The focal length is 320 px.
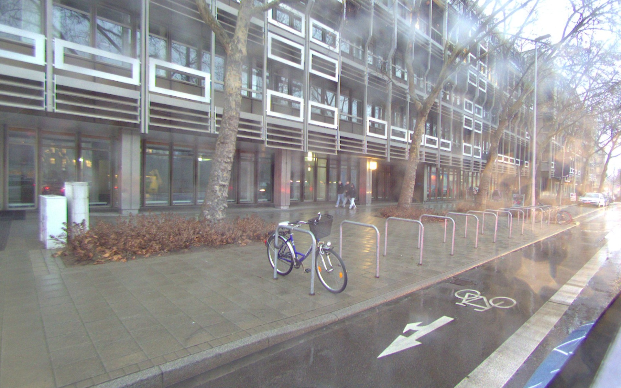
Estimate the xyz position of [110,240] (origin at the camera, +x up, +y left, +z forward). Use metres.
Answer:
(-0.95, 3.83, 6.29)

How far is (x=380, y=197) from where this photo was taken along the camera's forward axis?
30124 mm

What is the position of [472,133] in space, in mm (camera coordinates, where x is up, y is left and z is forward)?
(5747, -17475, 33858)

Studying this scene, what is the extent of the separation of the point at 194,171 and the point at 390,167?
18393 millimetres

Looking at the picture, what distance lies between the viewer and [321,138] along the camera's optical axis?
18186mm

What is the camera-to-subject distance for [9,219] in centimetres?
963

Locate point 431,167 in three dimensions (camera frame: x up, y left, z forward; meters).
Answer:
(1.93, -10.89, 27.93)

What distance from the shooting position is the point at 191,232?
781cm

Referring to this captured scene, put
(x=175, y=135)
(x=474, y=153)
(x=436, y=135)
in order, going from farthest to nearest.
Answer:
(x=474, y=153)
(x=436, y=135)
(x=175, y=135)

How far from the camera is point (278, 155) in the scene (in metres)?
17.1

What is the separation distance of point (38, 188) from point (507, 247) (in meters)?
16.1

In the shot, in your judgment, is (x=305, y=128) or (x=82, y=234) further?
(x=305, y=128)

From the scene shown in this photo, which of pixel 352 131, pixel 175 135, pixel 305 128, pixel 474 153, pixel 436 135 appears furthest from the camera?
pixel 474 153

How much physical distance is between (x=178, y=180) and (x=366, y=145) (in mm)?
16496

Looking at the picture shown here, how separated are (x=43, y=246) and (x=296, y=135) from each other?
35.9 feet

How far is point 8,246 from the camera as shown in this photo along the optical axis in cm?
639

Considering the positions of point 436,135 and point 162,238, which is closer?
point 162,238

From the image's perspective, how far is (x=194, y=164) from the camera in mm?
16536

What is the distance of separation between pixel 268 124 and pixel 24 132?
9.24m

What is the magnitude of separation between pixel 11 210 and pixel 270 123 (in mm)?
10524

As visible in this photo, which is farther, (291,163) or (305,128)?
(291,163)

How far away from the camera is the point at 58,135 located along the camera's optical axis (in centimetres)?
1287

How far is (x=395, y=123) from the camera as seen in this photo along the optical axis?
23.6 meters
